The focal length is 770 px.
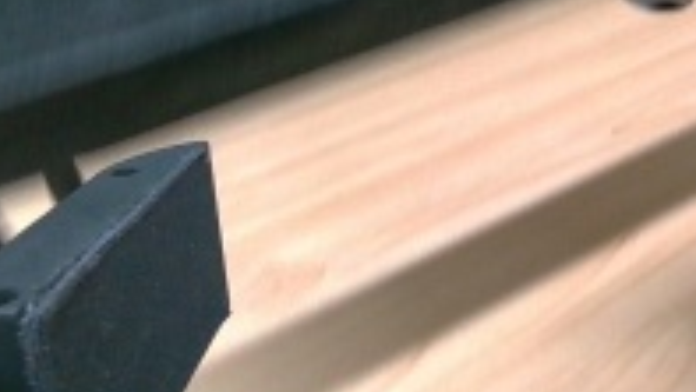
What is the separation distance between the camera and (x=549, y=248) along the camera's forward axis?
0.352 meters

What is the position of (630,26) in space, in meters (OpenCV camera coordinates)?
(0.185, -0.111, 0.476)

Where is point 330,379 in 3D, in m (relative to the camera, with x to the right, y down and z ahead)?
(-0.006, 0.075, 0.321)

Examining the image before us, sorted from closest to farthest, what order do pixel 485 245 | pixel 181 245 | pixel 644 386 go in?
pixel 181 245 < pixel 644 386 < pixel 485 245

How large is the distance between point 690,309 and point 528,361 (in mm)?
77

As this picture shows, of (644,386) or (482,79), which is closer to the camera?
(644,386)

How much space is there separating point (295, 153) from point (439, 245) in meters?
0.107

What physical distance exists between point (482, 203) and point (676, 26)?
207mm

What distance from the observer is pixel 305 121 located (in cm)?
44.7

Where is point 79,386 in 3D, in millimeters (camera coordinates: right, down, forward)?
(-23, 17, 72)

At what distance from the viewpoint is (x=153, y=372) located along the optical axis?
0.084 meters

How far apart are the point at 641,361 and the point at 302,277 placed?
0.512 feet

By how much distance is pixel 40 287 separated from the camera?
0.226 feet

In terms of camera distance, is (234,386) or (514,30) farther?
(514,30)

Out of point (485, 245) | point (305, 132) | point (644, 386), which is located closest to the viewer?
point (644, 386)

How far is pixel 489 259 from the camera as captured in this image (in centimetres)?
35.2

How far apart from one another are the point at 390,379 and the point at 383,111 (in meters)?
0.179

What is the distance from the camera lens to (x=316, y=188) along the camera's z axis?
0.404 m

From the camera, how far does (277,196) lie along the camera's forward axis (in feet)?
1.331

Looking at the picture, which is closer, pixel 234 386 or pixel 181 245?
pixel 181 245

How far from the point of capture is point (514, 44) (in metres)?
0.477

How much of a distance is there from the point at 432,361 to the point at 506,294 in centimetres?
4.7

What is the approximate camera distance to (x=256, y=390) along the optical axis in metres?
0.323
